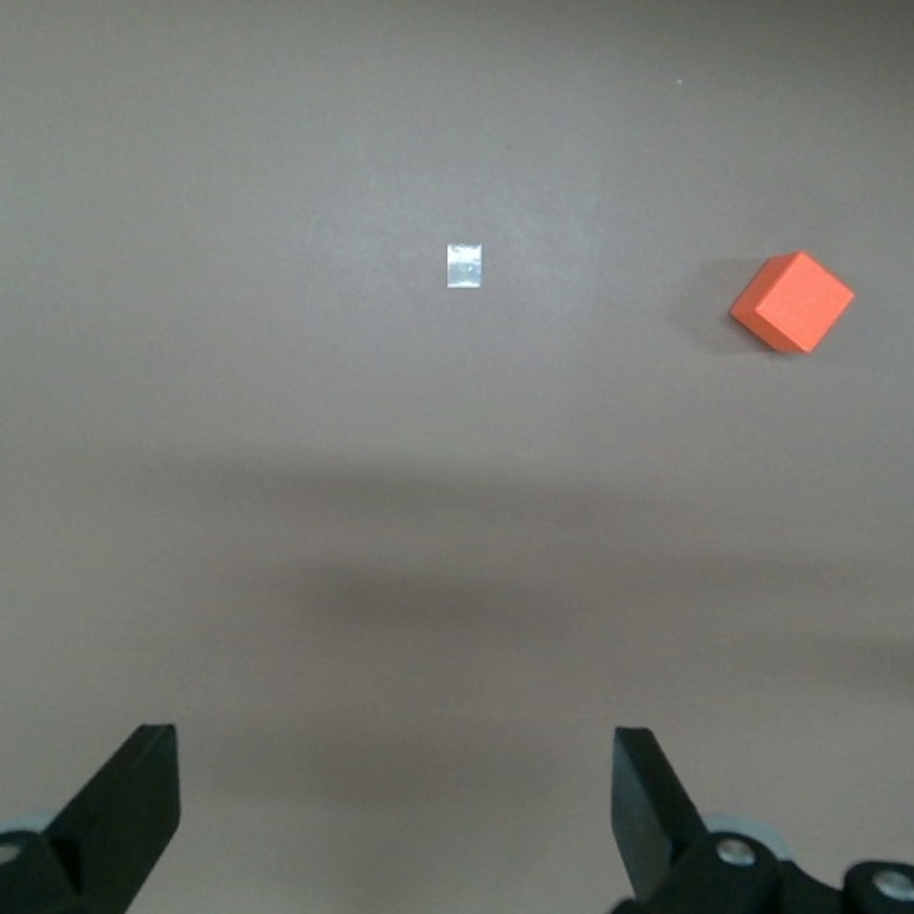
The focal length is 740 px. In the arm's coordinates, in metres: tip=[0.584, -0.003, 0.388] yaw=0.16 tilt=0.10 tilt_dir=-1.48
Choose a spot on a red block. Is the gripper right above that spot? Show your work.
Red block: at (794, 299)
Where the gripper would land: (433, 447)
Error right in the picture ≈ 0.244 m
Error up in the picture ≈ 0.102 m
Picture right, in the arm's axes = (cos(yaw), sin(yaw)) = (cos(0.16), sin(0.16)) = (0.987, 0.159)
Picture up, in the arm's axes = (-sin(yaw), cos(yaw)) = (-0.159, 0.987)
Move = error right · picture right + error up · picture up = 0.244 · (0.987, 0.159) + 0.102 · (-0.159, 0.987) = (0.225, 0.139) m
Target = tip + move = (0.584, -0.003) + (0.225, 0.139) = (0.809, 0.136) m
Length of the move = √(0.225² + 0.139²) = 0.264 m
Lined up (within 0.02 m)? 0.264 ≥ 0.02, so no
